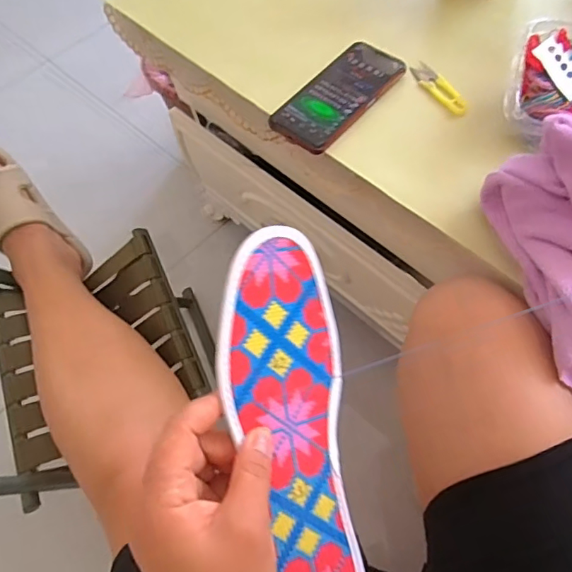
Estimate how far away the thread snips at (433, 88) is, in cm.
57.1
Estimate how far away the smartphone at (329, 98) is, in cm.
56.4
